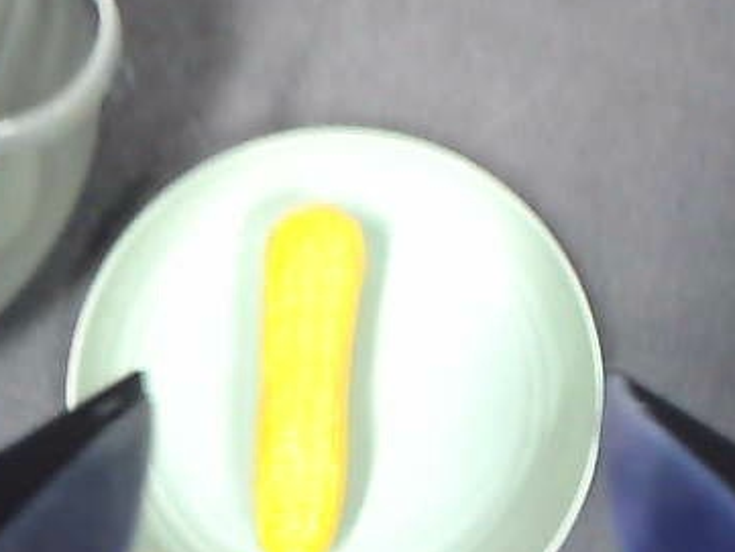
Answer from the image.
Out of the point at [104, 106] and the corn seen at [304, 383], which one is the farther away?
A: the corn seen at [304, 383]
B: the point at [104, 106]
B
Figure out whether the point at [672, 9] or the point at [668, 367] is nearer the camera.
A: the point at [668, 367]
B: the point at [672, 9]
A
Guess how far the point at [324, 247] is from the lens.
A: 22.8 in
B: 4.9 in
C: 13.7 in
D: 8.2 in
C
Could you estimate how far the point at [595, 312] is from the camera?
A: 8.7 in
B: 26.3 in
C: 15.1 in
C
From the viewpoint of this shot, is the point at [320, 184] under 30 in away?
A: No
B: Yes
B
